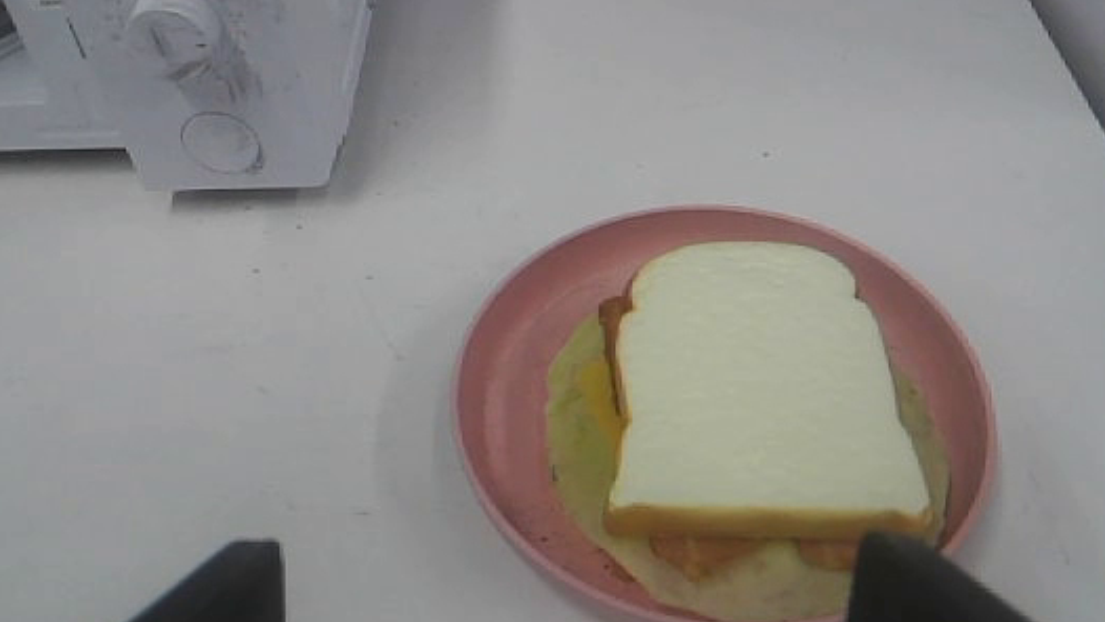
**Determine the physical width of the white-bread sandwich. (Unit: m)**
Probably around 0.102 meters.

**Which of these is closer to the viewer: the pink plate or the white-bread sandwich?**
The white-bread sandwich is the nearer one.

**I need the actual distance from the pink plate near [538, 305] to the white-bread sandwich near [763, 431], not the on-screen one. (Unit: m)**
About 0.134 meters.

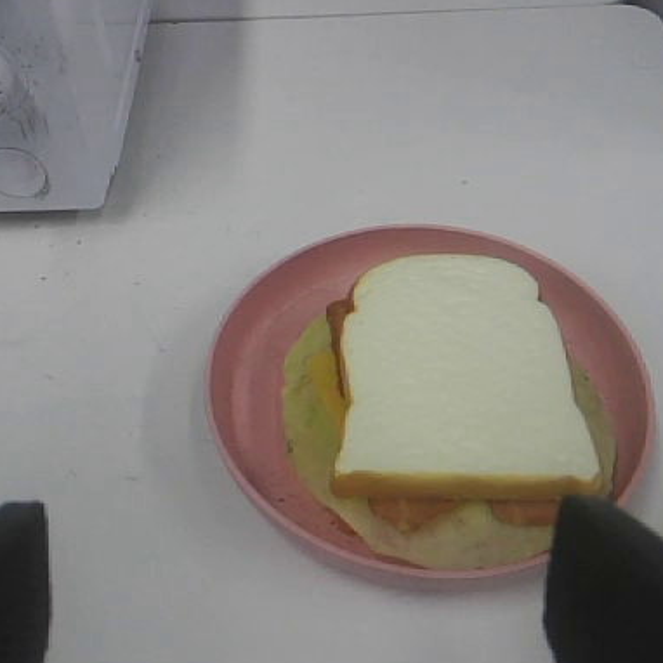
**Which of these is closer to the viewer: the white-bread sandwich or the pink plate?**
The white-bread sandwich is the nearer one.

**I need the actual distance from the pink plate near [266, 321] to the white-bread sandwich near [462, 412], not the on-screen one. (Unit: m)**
About 0.132 meters.

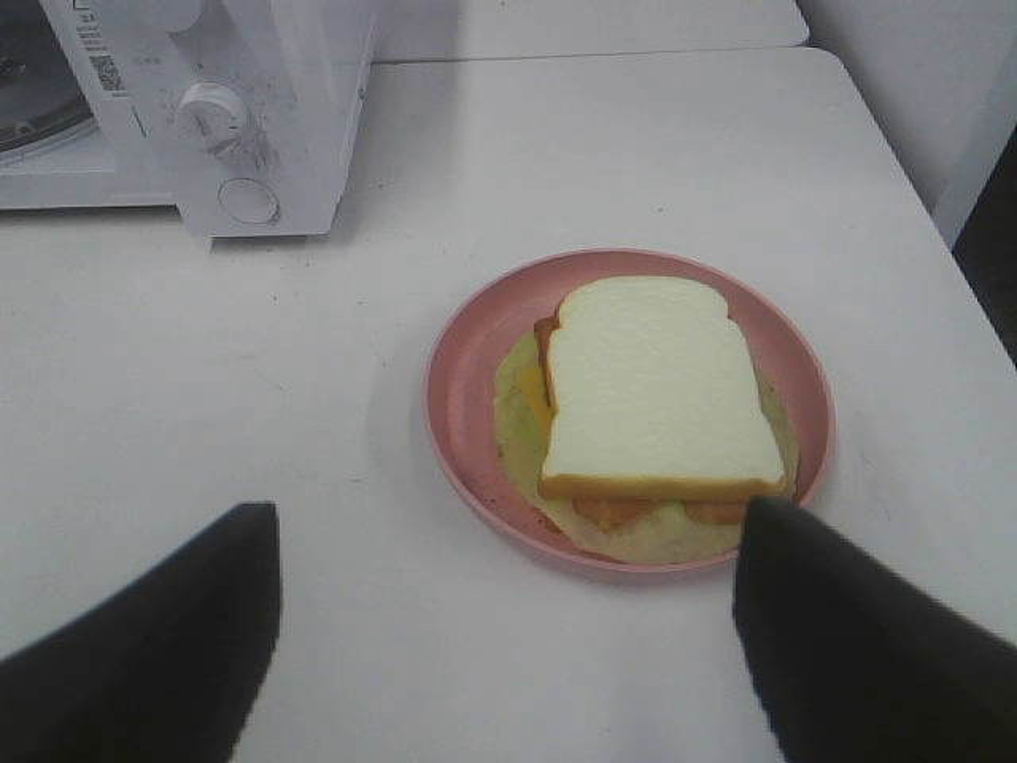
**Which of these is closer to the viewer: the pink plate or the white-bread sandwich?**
The white-bread sandwich is the nearer one.

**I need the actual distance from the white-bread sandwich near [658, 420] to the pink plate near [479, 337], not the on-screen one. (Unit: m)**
About 0.132 meters.

